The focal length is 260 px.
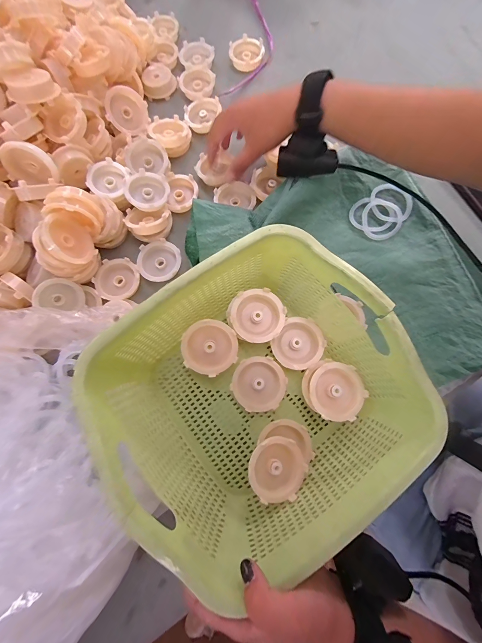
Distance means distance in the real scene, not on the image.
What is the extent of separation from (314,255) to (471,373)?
0.813 feet

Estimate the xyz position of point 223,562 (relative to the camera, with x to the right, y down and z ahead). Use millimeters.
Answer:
(-14, 198, 214)

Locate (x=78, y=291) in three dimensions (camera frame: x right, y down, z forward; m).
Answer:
(-0.210, -0.039, 0.338)

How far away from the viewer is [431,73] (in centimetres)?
43.1

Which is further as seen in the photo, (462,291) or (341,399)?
(462,291)

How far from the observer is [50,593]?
175 millimetres

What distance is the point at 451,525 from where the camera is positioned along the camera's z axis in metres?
0.322

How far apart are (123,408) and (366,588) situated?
25.9 centimetres

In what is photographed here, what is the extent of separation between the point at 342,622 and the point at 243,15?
32.14 inches

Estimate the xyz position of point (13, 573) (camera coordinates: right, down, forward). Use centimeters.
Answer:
(-14.7, 16.3, 16.9)

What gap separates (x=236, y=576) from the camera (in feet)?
0.682

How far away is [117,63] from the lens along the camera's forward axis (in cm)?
37.0

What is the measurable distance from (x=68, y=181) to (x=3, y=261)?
0.130 m

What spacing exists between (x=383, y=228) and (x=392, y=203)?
0.132 feet

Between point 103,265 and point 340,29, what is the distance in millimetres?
558

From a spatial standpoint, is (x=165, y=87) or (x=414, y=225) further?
(x=165, y=87)

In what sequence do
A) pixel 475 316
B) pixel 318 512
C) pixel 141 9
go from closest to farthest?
pixel 318 512 < pixel 475 316 < pixel 141 9

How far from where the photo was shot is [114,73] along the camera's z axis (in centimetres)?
38.1

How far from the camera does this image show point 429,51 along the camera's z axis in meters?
0.431

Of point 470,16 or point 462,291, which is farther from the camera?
point 470,16

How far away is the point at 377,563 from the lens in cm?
22.7

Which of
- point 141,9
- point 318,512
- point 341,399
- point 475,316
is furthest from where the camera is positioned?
point 141,9

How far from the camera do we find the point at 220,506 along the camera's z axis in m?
0.270
